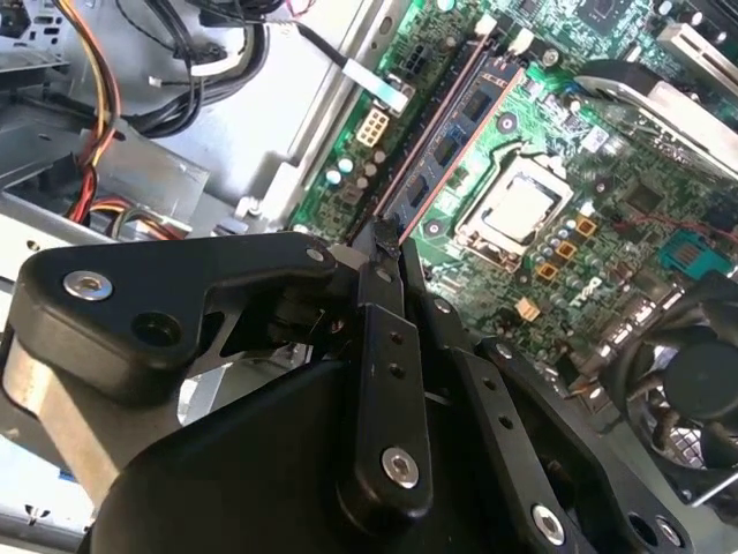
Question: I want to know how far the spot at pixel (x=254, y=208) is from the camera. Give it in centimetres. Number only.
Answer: 28.4

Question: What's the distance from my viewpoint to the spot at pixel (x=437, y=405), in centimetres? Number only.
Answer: 9.2

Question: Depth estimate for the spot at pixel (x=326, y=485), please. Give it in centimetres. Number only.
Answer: 6.4

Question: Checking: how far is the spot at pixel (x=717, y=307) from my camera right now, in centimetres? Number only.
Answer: 24.4

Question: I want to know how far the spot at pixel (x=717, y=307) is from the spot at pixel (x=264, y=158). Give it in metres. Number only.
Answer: 0.272

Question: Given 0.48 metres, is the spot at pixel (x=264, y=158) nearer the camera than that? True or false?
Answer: true

